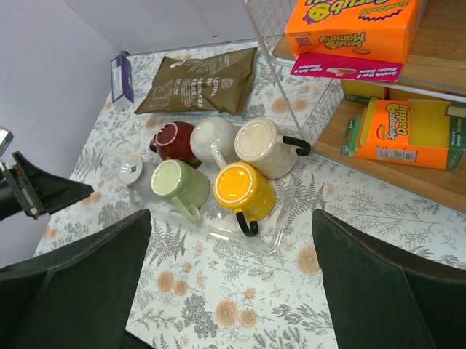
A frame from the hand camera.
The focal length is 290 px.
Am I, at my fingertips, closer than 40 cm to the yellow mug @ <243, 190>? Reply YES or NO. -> YES
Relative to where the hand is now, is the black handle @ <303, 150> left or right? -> right
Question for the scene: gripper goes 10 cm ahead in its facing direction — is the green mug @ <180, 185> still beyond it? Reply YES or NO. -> YES
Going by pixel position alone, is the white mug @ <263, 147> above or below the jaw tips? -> above
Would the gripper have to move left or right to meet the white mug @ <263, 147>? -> right
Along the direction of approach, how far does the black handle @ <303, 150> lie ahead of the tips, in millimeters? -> 273
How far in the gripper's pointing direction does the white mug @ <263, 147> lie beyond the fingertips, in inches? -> 10.1
